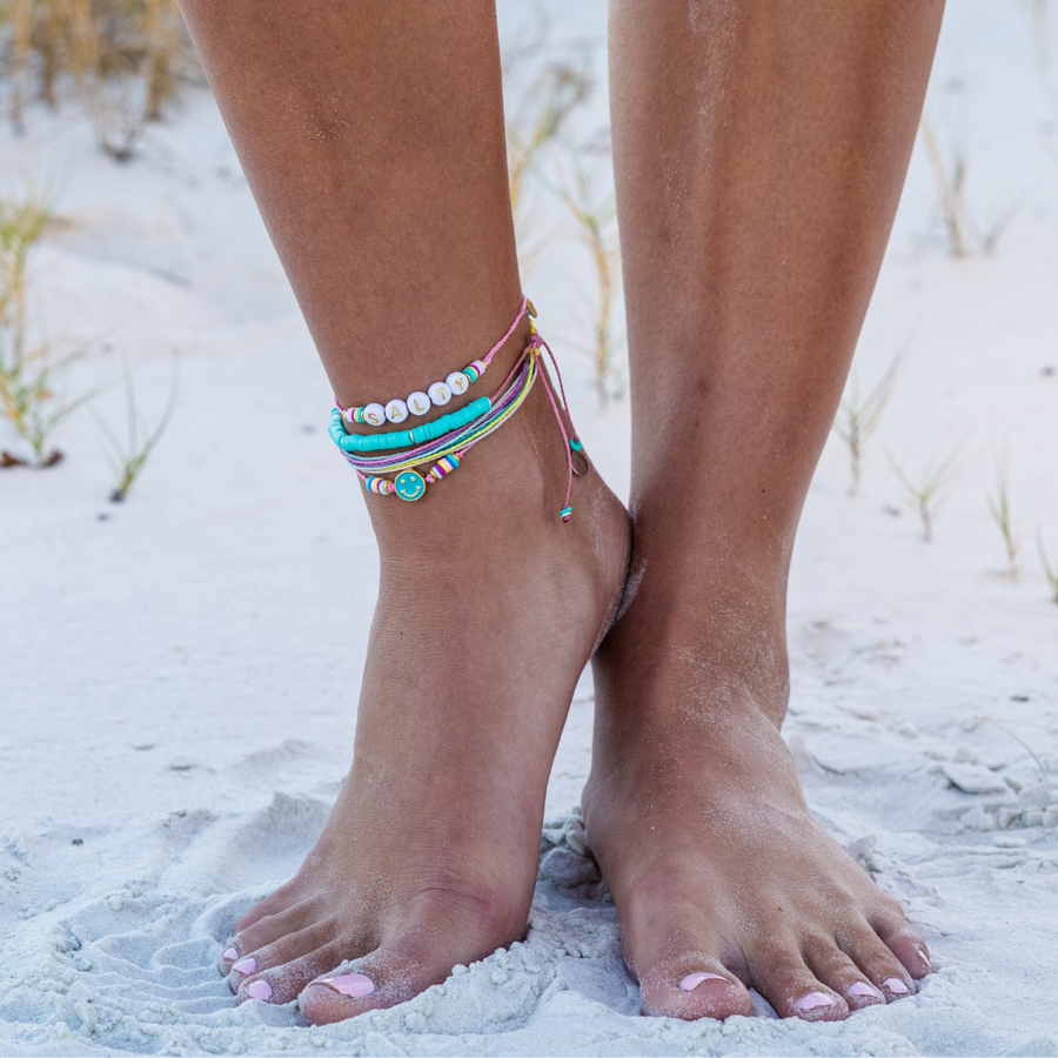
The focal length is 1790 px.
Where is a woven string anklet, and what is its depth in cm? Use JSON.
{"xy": [450, 427], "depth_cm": 51.5}
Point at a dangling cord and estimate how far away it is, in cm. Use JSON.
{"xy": [557, 416], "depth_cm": 56.1}
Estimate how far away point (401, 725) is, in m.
0.533
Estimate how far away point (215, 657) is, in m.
0.711
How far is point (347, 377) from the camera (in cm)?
51.4
